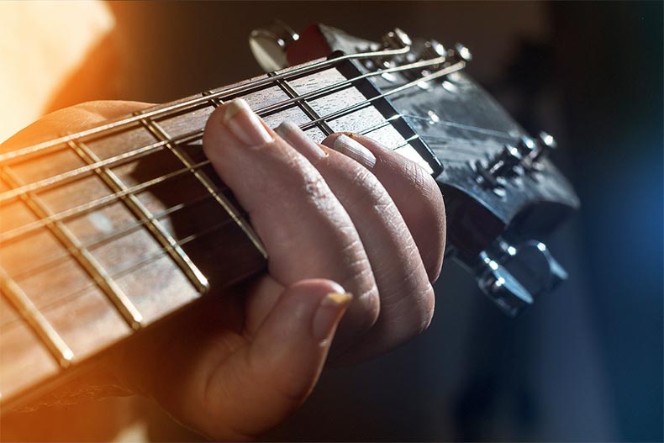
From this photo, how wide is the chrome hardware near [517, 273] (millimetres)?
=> roughly 22mm
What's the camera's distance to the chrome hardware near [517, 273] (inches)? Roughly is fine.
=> roughly 13in
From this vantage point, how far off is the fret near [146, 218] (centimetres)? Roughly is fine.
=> roughly 21cm
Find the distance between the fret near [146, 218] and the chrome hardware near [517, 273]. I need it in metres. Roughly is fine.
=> roughly 0.17m
